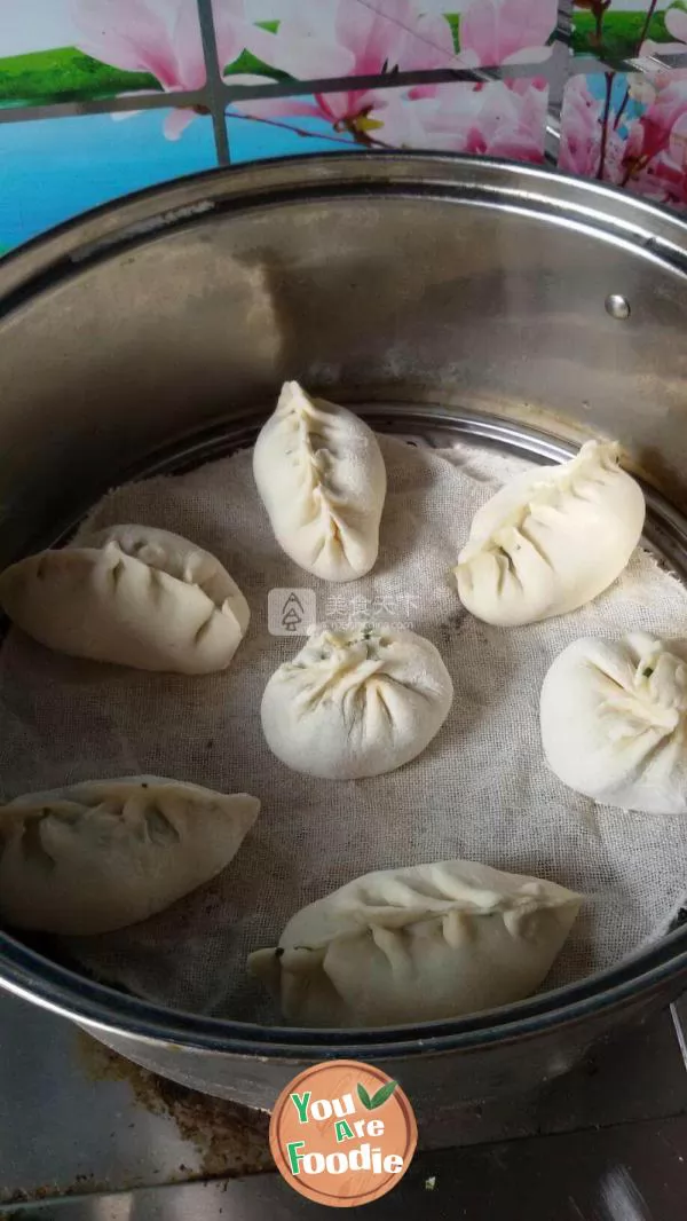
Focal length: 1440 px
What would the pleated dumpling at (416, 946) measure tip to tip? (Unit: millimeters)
About 105 mm.
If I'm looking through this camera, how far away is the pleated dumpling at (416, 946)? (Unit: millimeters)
About 461 mm.
